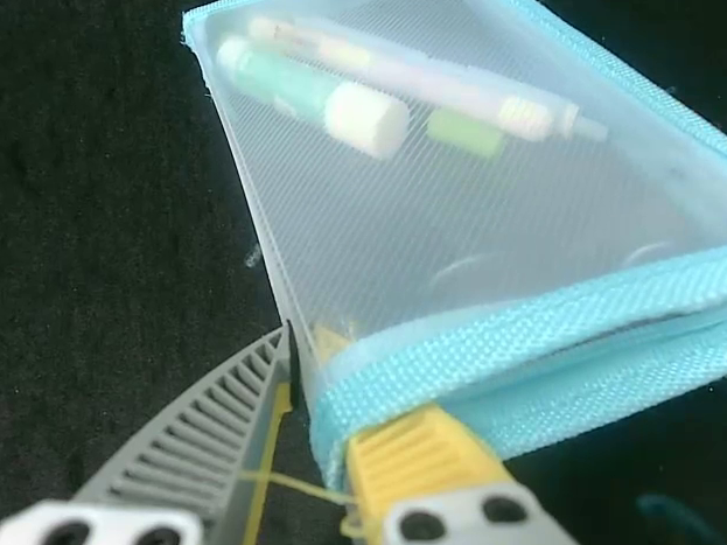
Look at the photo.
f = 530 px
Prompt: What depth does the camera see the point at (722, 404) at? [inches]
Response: Its depth is about 10.0 in.

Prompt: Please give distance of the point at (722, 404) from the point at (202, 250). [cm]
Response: My estimate is 25.7 cm.

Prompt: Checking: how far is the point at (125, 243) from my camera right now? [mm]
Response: Maybe 251 mm.

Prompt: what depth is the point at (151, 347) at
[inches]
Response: Roughly 10.0 in from the viewpoint.

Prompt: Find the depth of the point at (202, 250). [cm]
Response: It's roughly 25.2 cm from the lens.

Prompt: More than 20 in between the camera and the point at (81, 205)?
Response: no

